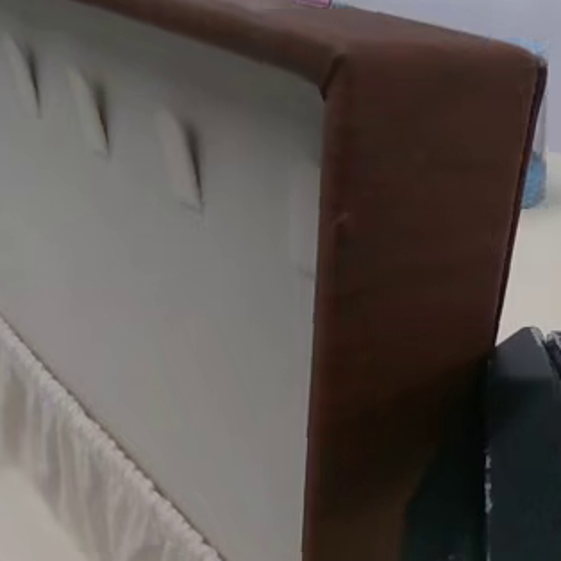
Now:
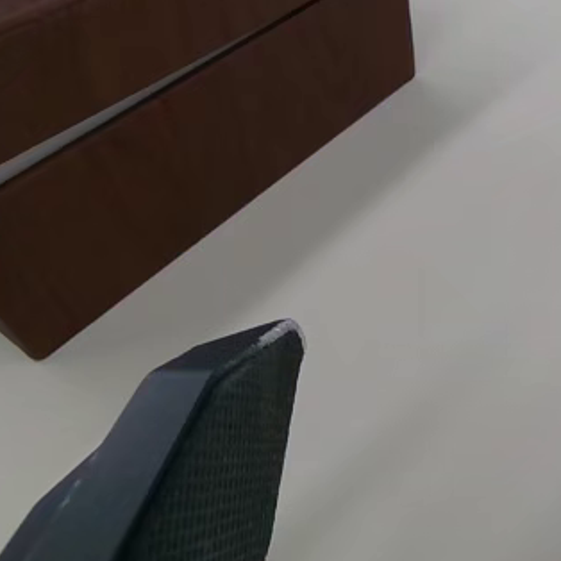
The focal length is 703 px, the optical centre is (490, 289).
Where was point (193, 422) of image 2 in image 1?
on the gripper
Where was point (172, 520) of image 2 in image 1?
on the gripper
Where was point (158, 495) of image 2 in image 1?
on the gripper
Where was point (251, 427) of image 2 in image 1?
on the gripper
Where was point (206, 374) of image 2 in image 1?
on the gripper
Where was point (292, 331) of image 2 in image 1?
on the gripper
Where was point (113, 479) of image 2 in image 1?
on the gripper
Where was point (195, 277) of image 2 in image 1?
out of view
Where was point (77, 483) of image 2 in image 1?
on the gripper
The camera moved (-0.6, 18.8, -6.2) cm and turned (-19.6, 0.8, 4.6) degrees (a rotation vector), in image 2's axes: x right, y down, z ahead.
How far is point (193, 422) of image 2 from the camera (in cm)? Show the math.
Match in image 1: it moves with the camera, so can't triangulate
Depth by eye ≈ 6.7 cm
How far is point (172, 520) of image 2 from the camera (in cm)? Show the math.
Match in image 1: it moves with the camera, so can't triangulate
Depth by eye ≈ 6.2 cm
